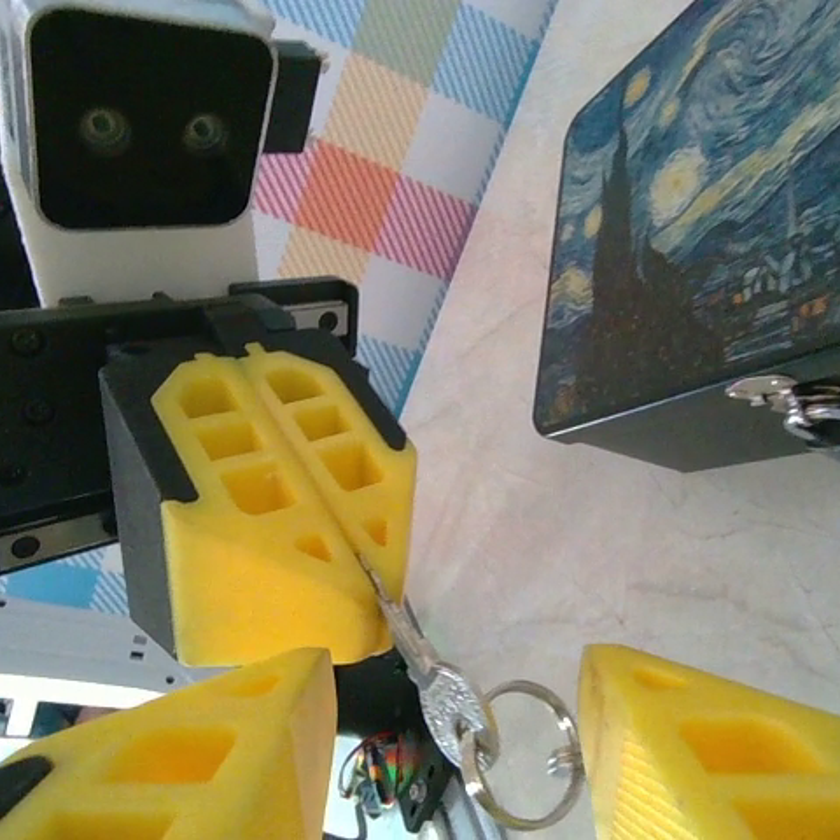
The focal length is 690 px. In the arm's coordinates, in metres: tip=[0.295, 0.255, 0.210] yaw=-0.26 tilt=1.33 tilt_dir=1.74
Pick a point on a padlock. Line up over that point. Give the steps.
Padlock: pixel (839, 427)
Going straight down, the gripper lands at: (491, 687)
Offset right in the picture: about -0.015 m, after correcting for the viewing angle (in raw pixels, the point is right of the landing spot)
Offset up in the picture: about 0.106 m
Picture right, in the arm's axes = (cos(yaw), sin(yaw)) = (cos(-0.26), sin(-0.26)) = (0.966, -0.257)
Picture up, in the arm's axes = (-sin(yaw), cos(yaw)) = (0.257, 0.966)
Move = offset right * picture right + offset up * picture up = -0.015 * (0.966, -0.257) + 0.106 * (0.257, 0.966) = (0.013, 0.106) m
New position = tip + move = (0.295, 0.255) + (0.013, 0.106) = (0.308, 0.361) m
Length of the move = sqrt(0.013^2 + 0.106^2) = 0.107 m
Lined up before the move (within 0.02 m)? 0.107 >= 0.02, so no
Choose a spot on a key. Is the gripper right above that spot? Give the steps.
Key: pixel (410, 646)
Going straight down, the gripper lands at: (491, 687)
Offset right in the picture: about -0.015 m
Offset up in the picture: about 0.009 m
Picture right, in the arm's axes = (cos(yaw), sin(yaw)) = (cos(-0.26), sin(-0.26)) = (0.966, -0.257)
Picture up, in the arm's axes = (-sin(yaw), cos(yaw)) = (0.257, 0.966)
Move = offset right * picture right + offset up * picture up = -0.015 * (0.966, -0.257) + 0.009 * (0.257, 0.966) = (-0.012, 0.013) m
New position = tip + move = (0.295, 0.255) + (-0.012, 0.013) = (0.283, 0.268) m
Length of the move = sqrt((-0.012)^2 + 0.013^2) = 0.018 m
Lined up (within 0.02 m)? 0.018 < 0.02, so yes
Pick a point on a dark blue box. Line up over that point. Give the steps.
Dark blue box: pixel (732, 193)
Going straight down, the gripper lands at: (491, 687)
Offset right in the picture: about 0.006 m
Offset up in the picture: about 0.176 m
Picture right, in the arm's axes = (cos(yaw), sin(yaw)) = (cos(-0.26), sin(-0.26)) = (0.966, -0.257)
Picture up, in the arm's axes = (-sin(yaw), cos(yaw)) = (0.257, 0.966)
Move = offset right * picture right + offset up * picture up = 0.006 * (0.966, -0.257) + 0.176 * (0.257, 0.966) = (0.051, 0.168) m
New position = tip + move = (0.295, 0.255) + (0.051, 0.168) = (0.346, 0.423) m
Length of the move = sqrt(0.051^2 + 0.168^2) = 0.176 m
Lined up before the move (within 0.02 m)? 0.176 >= 0.02, so no
